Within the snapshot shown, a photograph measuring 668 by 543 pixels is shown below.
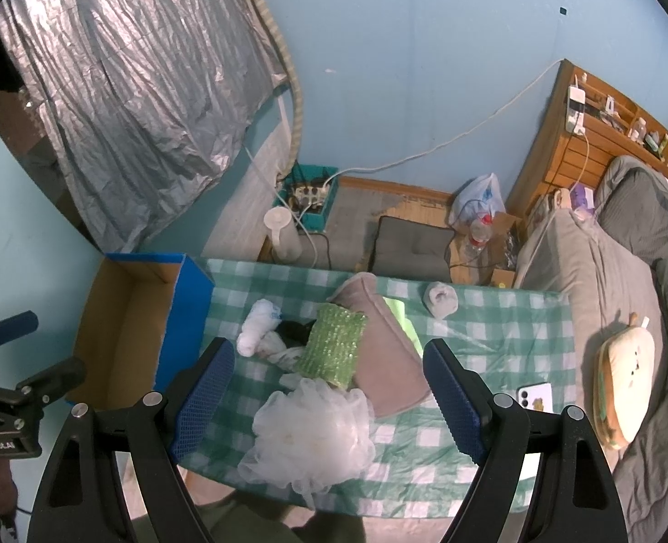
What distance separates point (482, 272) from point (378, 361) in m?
1.029

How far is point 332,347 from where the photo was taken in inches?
14.08

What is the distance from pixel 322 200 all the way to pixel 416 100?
670 millimetres

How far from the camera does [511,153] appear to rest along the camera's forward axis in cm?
104.5

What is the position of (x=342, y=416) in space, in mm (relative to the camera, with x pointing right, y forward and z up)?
(9, 280, -160)

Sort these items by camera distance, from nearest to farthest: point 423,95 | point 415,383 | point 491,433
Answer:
point 491,433 < point 415,383 < point 423,95

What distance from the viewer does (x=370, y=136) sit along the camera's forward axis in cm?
121.2

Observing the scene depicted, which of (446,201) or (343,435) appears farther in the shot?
(446,201)

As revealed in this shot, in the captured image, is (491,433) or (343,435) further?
(343,435)

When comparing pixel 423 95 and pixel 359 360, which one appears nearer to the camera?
pixel 359 360

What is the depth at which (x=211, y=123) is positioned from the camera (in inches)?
25.37

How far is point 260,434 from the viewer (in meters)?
0.273

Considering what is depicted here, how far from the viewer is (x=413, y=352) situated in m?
0.379

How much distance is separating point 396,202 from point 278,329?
3.971 feet

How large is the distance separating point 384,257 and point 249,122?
26.98 inches

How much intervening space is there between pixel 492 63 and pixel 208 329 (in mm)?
1243

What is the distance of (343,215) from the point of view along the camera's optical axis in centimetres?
144.4

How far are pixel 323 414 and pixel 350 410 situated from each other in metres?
0.035

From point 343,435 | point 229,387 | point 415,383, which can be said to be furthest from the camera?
point 229,387

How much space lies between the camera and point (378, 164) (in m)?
1.356

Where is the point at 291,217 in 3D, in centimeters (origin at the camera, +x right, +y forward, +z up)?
(-17.8, 114.5, 22.4)

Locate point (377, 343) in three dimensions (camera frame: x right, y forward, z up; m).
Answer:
(0.060, 0.378, -0.099)

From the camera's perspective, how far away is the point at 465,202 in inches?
47.33
